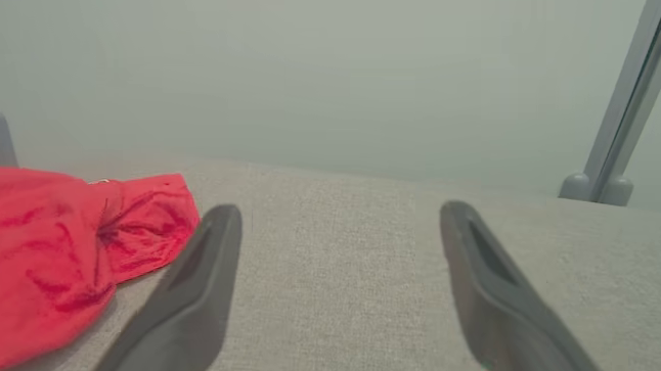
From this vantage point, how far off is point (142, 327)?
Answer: 0.078 meters
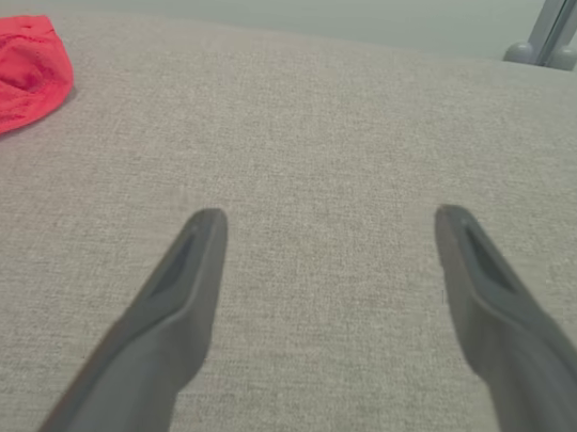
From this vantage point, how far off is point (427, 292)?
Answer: 0.226 meters
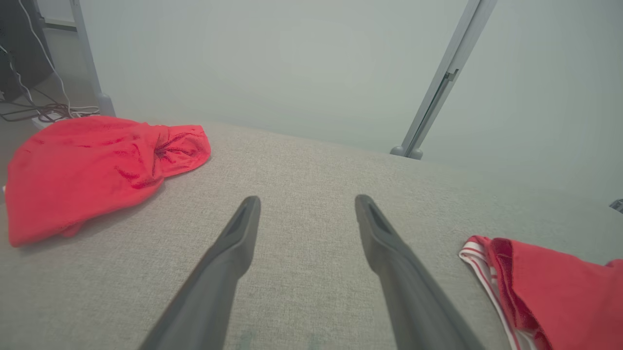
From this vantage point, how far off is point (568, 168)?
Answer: 0.870 meters
